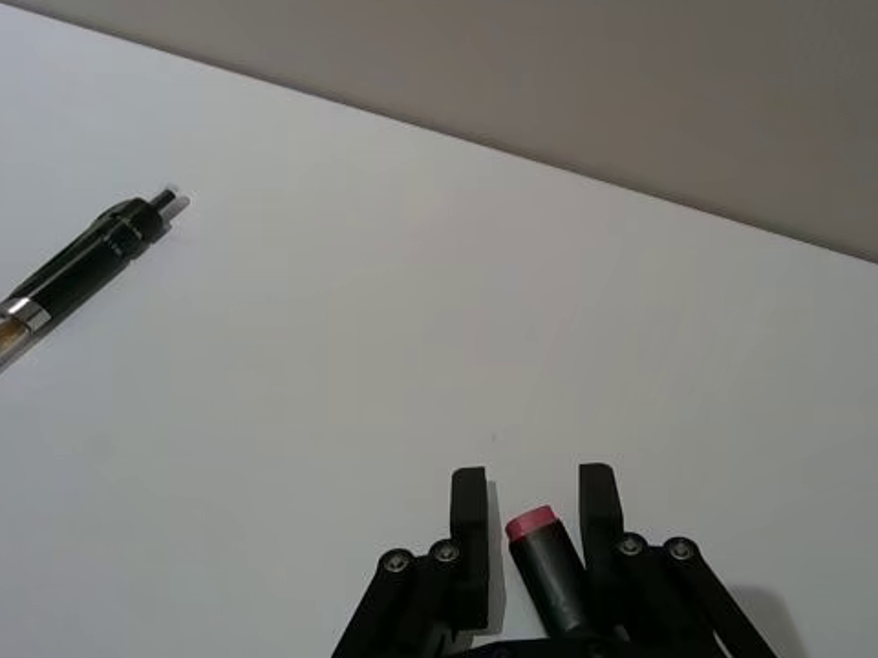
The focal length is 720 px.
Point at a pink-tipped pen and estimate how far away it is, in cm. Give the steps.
Location: (544, 567)
Opposite edges: (527, 588), (581, 565)
Apparent size = sqrt((581 - 527)^2 + (588 - 565)^2) = 59 px
Physical size ≈ 1.3 cm
Distance = focal length * physical size / apparent size = 720 * 1.3 / 59 = 15.9 cm
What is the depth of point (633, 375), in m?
0.225
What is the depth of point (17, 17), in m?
0.305
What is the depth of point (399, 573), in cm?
14.0
